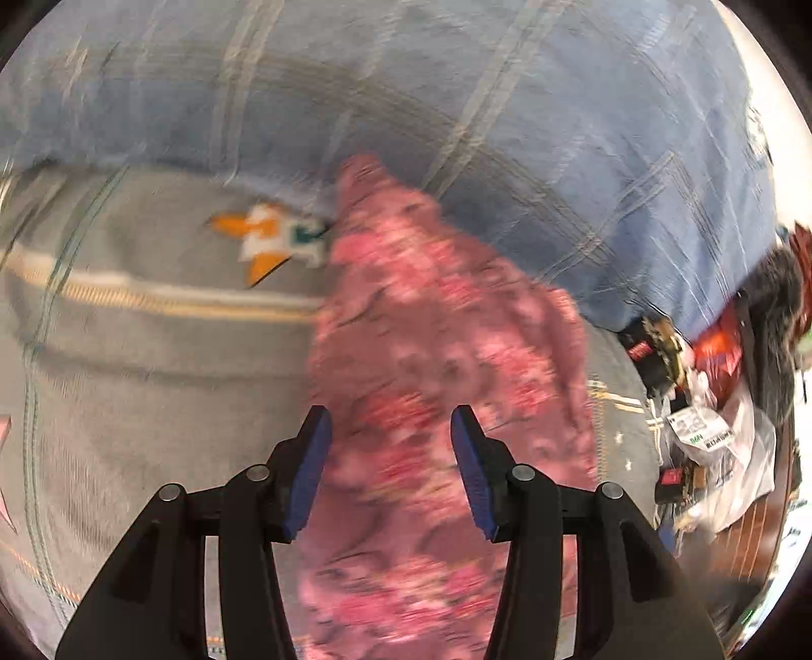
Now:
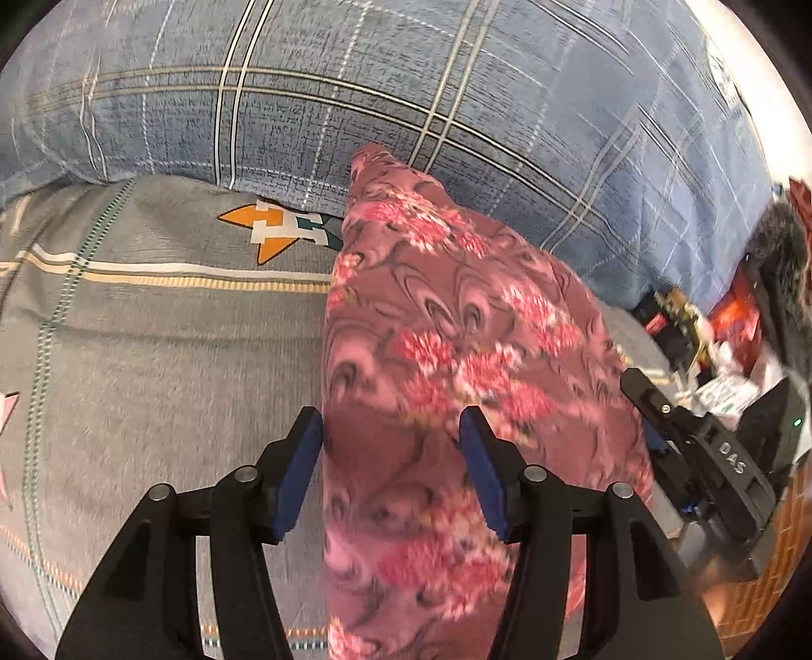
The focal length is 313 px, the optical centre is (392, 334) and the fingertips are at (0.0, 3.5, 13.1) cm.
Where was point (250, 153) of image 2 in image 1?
[252, 150]
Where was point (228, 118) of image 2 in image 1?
[231, 110]
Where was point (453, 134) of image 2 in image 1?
[474, 157]
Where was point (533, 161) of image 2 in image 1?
[554, 193]
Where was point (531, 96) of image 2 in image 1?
[567, 126]
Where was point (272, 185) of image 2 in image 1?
[276, 185]
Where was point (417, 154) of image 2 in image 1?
[434, 174]
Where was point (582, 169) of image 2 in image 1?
[601, 206]
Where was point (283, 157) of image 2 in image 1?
[289, 159]
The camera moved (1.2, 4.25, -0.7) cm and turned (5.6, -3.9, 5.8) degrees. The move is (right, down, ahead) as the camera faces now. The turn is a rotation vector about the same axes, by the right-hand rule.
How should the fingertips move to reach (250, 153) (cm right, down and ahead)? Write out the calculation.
Same point in image 1: (252, 150)
Lens distortion: too large to triangulate
Depth ≈ 19.3 cm
Right of the camera ≈ -11.0 cm
Down from the camera ≈ -14.0 cm
From the fingertips = (right, down, depth) − fingertips = (-11.0, -14.0, 19.3) − (0.0, 3.5, 13.1) = (-11.0, -17.5, 6.2) cm
Would the fingertips close on that exact spot? no
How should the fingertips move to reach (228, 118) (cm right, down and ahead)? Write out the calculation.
Same point in image 1: (231, 110)
Lens distortion: too large to triangulate
Depth ≈ 16.7 cm
Right of the camera ≈ -12.2 cm
Down from the camera ≈ -16.0 cm
From the fingertips = (right, down, depth) − fingertips = (-12.2, -16.0, 16.7) − (0.0, 3.5, 13.1) = (-12.2, -19.5, 3.6) cm
Would the fingertips close on that exact spot? no
